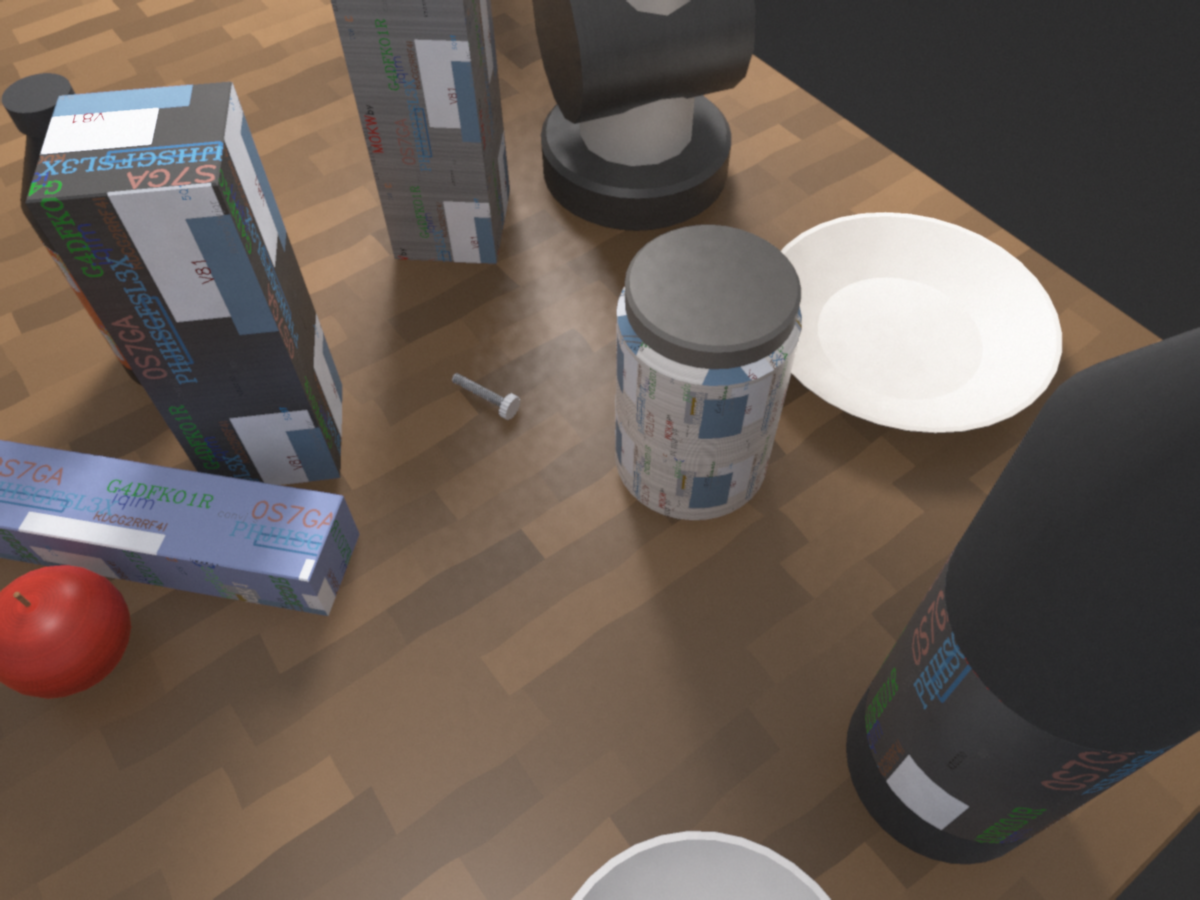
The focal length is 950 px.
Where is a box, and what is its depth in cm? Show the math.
Position in the image: (193, 275)
Edge pixels: (102, 322), (293, 253)
Apparent size = √((293 - 102)² + (322 - 253)²) = 203 px
Actual size ≈ 9.1 cm
Depth = focal length × actual size / apparent size = 950 × 9.1 / 203 = 42.6 cm
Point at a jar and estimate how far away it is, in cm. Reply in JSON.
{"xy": [703, 368], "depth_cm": 40.2}
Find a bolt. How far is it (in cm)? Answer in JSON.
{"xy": [504, 404], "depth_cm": 53.3}
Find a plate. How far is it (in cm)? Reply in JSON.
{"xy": [920, 323], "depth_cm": 57.9}
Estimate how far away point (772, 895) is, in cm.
38.0
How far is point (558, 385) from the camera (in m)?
0.558
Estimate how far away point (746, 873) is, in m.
0.382
